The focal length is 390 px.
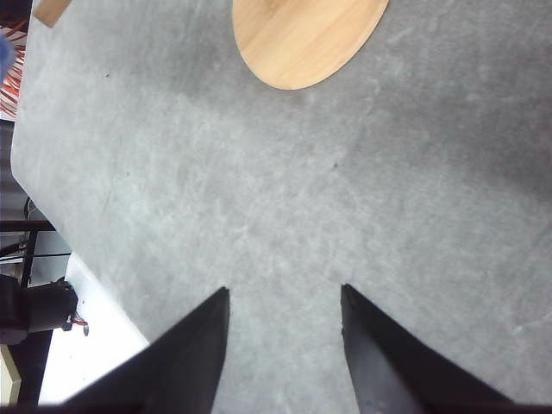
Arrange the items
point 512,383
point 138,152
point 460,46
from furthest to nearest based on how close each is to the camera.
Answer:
1. point 138,152
2. point 460,46
3. point 512,383

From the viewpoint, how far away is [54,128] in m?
0.65

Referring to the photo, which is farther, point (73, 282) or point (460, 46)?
point (73, 282)

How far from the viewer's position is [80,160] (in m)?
0.57

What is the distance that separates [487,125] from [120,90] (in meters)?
0.44

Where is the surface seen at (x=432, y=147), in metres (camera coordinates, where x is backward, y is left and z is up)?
(-0.233, -0.088, 0.035)

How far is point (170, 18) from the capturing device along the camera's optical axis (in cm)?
42.6

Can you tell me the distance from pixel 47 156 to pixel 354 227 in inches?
23.87

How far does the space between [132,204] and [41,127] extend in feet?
1.17

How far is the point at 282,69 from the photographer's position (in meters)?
0.30

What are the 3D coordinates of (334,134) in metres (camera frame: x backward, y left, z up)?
(-0.279, -0.036, 0.052)

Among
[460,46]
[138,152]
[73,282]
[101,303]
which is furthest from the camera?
[73,282]

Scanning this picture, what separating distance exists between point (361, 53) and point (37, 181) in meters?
0.65

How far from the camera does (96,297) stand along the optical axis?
526 mm

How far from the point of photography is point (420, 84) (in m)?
0.24

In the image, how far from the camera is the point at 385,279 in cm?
24.9

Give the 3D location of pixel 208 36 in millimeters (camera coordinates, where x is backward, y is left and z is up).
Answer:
(-381, 73, 165)

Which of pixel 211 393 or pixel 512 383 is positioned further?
pixel 512 383

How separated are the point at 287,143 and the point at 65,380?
535mm

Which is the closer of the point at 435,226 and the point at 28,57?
the point at 435,226

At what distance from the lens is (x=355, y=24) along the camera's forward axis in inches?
10.22

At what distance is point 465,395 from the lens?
0.07m

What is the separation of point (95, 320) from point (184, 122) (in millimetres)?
307
